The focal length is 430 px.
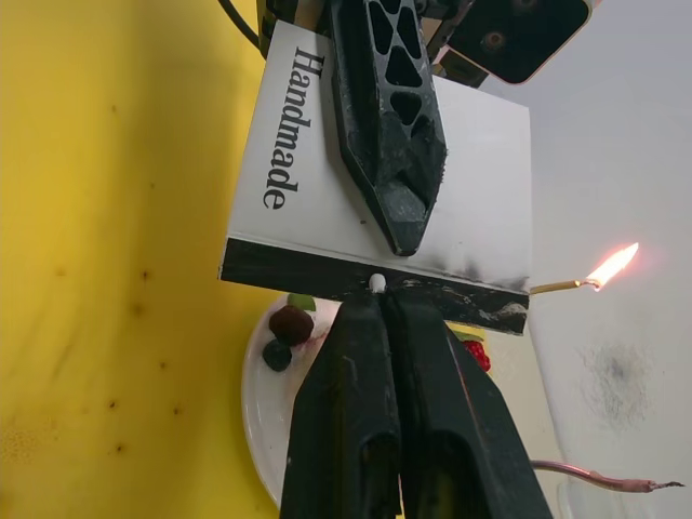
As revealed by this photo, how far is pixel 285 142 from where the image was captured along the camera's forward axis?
0.106 m

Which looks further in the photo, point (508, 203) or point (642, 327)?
point (642, 327)

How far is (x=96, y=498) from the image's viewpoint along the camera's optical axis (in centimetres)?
13.3

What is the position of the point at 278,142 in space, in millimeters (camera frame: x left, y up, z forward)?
(16, 30, 106)

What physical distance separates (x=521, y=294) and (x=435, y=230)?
2.9 cm

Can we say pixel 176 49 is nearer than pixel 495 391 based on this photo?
No

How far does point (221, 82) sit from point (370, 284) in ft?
0.680

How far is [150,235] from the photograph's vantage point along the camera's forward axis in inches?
7.15

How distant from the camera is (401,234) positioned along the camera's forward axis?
10.4 cm

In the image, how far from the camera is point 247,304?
214 mm

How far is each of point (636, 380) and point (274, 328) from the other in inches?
22.67

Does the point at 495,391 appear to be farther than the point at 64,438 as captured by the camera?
No

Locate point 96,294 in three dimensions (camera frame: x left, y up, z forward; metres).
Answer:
(0.091, -0.012, 0.155)

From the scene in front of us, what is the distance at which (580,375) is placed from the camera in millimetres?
604

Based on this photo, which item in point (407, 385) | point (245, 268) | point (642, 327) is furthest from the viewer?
point (642, 327)

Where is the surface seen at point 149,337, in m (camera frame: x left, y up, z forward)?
(0.076, -0.030, 0.166)

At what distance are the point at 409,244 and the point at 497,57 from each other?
9.7 cm

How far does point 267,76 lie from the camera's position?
0.110m

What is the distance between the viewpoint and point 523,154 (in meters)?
0.124

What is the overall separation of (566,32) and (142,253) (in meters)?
0.181

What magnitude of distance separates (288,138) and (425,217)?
0.040m

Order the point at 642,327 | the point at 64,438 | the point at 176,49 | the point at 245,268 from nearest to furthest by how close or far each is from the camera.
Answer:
the point at 245,268, the point at 64,438, the point at 176,49, the point at 642,327

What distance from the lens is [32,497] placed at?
12.1 cm
